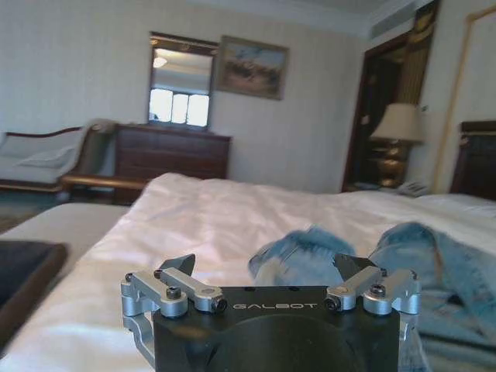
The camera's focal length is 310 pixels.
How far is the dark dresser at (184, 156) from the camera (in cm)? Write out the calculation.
Physical size ≈ 110.6 cm
Endpoints: (115, 148), (227, 162)
Size in the image = √((227 − 115)² + (162 − 148)²) = 113 px
Distance = focal length × physical size / size in the image = 310 × 110.6 / 113 = 303.4 cm
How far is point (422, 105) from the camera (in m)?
2.671
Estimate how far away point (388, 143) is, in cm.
275.7
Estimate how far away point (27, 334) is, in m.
0.331
